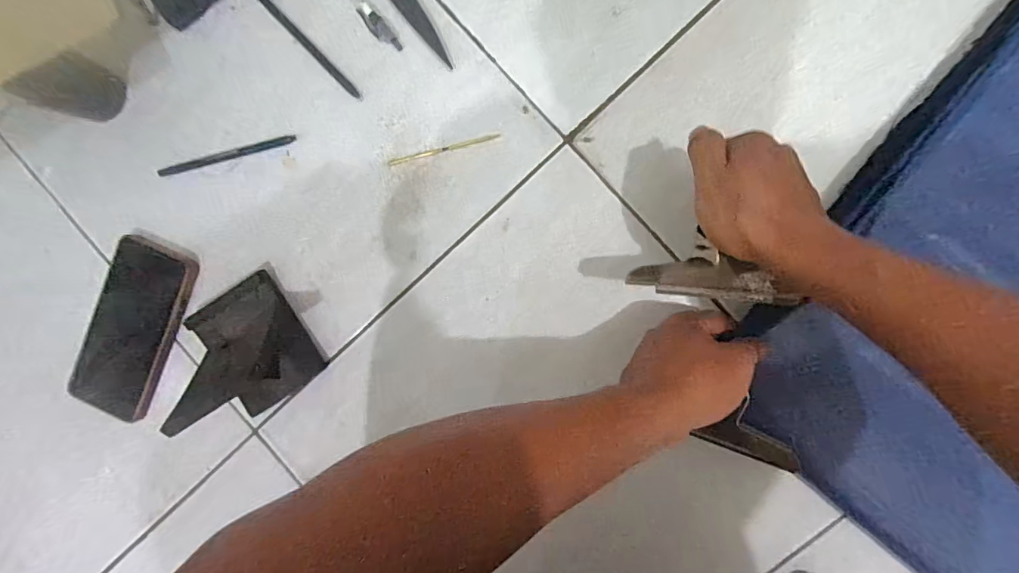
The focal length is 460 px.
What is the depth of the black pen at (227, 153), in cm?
43.4
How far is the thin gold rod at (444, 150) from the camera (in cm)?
41.3
